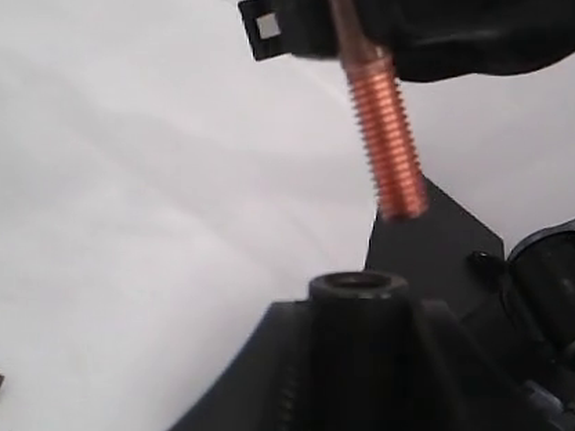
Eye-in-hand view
<question>So how far away from us is the black sleeve seen at (358,379) in this picture? I need it in inches. Number only.</question>
<answer>4.2</answer>
<question>From where this photo was taken, how far away is the spot at (108,158)? I need it in inches. Number only.</question>
<answer>19.5</answer>
<question>Out of the spot at (123,246) and the spot at (445,346), which one is the farther away?</question>
<answer>spot at (123,246)</answer>
